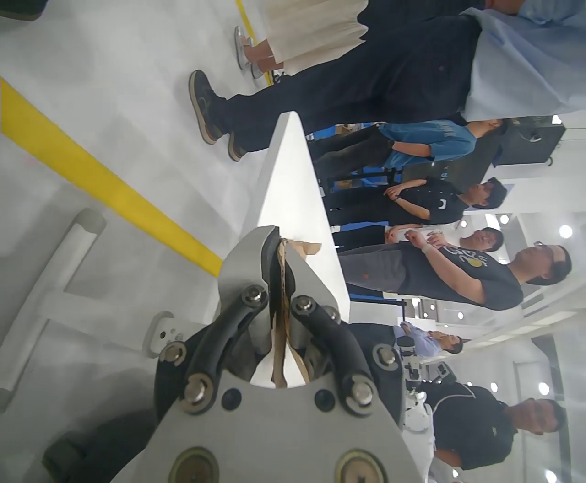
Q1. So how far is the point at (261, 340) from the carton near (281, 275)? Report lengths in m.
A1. 0.034

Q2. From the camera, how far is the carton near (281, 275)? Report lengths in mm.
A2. 113

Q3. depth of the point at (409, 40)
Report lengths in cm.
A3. 65.5

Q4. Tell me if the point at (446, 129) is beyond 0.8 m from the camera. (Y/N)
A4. Y

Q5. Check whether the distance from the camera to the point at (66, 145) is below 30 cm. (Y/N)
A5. N

